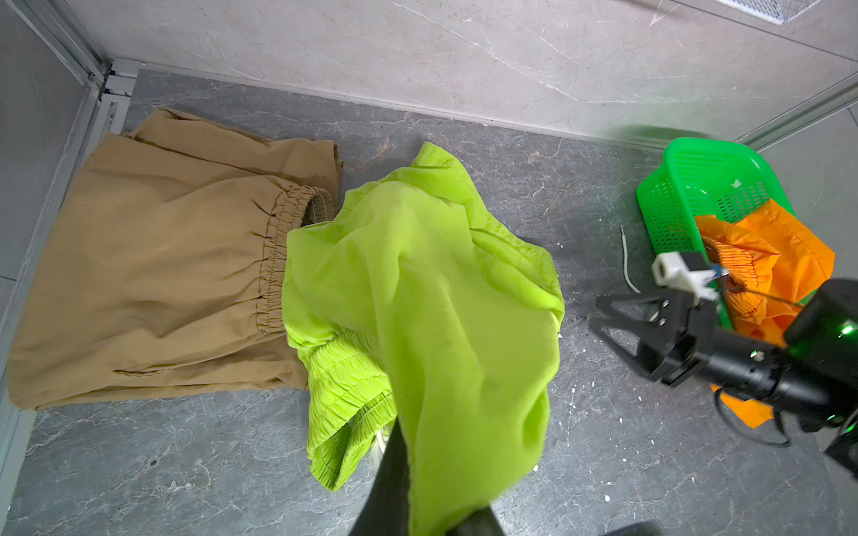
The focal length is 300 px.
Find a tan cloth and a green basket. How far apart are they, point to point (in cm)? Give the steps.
Tan cloth: at (153, 317), depth: about 30.9 cm
Green basket: at (713, 177), depth: about 58.3 cm
Gap in the image plane: about 86.1 cm
Depth gap = 58.3 - 30.9 = 27.4 cm
Distance = sqrt(gap in the image plane^2 + depth gap^2) = sqrt(86.1^2 + 27.4^2) = 90.4 cm
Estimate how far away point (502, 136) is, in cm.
54.3
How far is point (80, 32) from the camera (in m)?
0.377
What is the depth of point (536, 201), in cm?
52.0
